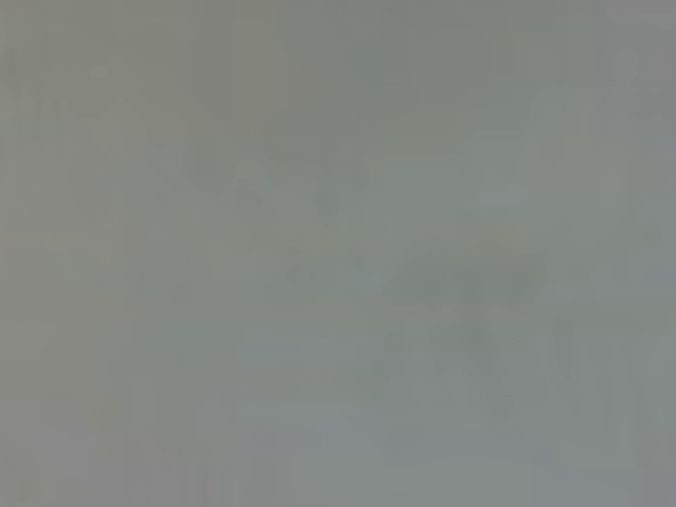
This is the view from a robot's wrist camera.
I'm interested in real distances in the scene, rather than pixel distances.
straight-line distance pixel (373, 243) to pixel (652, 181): 9.6 cm
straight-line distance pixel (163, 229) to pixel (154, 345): 4.2 cm
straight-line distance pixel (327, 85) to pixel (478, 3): 6.7 cm
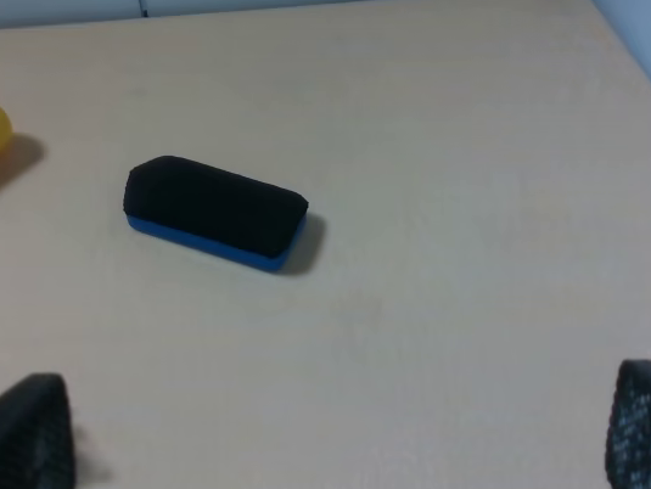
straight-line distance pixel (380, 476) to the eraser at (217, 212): 19.0 cm
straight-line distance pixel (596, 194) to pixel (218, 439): 31.4 cm
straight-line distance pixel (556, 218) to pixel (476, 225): 5.7 cm
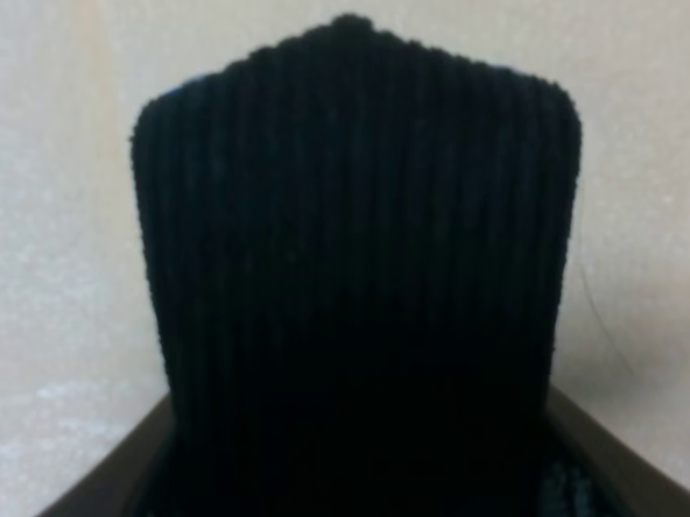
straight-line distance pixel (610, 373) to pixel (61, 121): 11.2 cm
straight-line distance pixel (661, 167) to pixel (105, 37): 10.0 cm
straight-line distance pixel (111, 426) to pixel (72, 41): 7.2 cm
